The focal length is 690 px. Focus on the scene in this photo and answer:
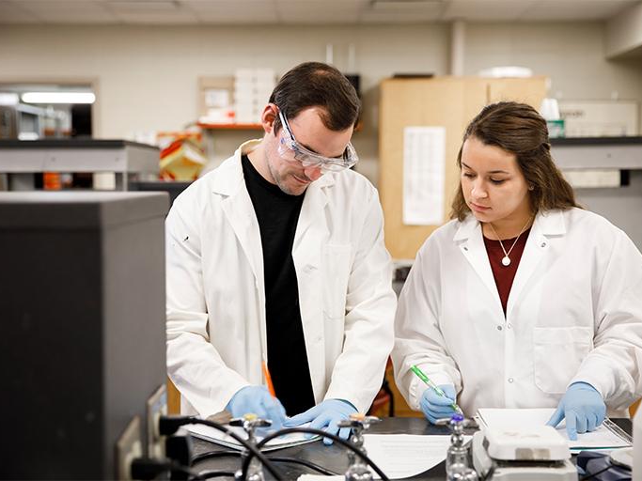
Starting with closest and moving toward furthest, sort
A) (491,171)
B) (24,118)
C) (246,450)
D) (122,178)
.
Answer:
(246,450), (491,171), (122,178), (24,118)

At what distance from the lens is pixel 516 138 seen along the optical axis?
1609 millimetres

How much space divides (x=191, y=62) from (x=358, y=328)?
514 centimetres

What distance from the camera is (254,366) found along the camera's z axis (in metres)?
1.64

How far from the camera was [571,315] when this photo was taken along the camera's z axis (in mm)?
1619

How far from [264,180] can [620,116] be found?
217 inches

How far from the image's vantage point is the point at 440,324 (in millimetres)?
1717

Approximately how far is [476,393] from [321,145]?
0.71 m

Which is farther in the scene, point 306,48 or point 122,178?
point 306,48

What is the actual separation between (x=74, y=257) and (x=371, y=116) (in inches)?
227

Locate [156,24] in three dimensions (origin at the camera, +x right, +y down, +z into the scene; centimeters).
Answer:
(-149, -196, 620)

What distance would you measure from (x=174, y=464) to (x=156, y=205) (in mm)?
318

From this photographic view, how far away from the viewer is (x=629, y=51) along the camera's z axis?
5894mm

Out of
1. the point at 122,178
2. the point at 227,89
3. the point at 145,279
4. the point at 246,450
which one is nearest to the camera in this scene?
the point at 145,279

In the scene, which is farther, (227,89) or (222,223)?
(227,89)

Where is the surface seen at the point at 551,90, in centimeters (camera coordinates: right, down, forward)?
(210, -137, 630)

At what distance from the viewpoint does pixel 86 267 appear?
0.66m

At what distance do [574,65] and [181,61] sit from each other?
360cm

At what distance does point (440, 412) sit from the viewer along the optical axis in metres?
1.47

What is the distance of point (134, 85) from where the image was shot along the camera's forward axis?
629 centimetres

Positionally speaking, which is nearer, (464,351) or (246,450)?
(246,450)

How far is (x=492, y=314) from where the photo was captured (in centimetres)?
164

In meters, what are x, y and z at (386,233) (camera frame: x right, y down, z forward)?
(0.56, -0.06, 5.86)
